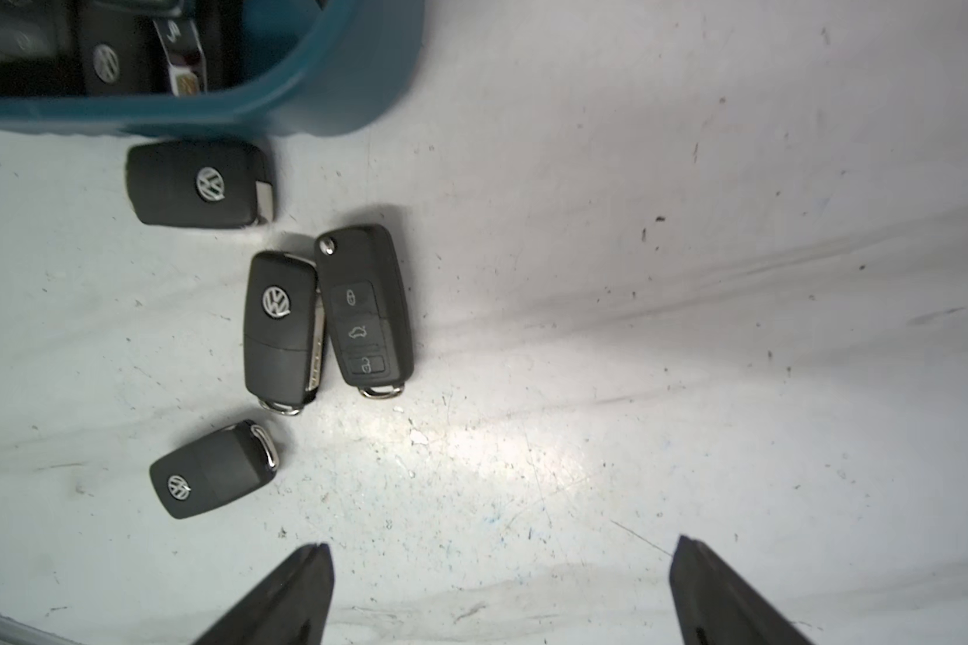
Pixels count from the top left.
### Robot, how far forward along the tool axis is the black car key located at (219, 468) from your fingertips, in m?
Around 0.080 meters forward.

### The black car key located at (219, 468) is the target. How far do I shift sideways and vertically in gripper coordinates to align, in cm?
Move the gripper 13.8 centimeters left and 4.7 centimeters down.

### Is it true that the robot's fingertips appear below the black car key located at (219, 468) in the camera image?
Yes.

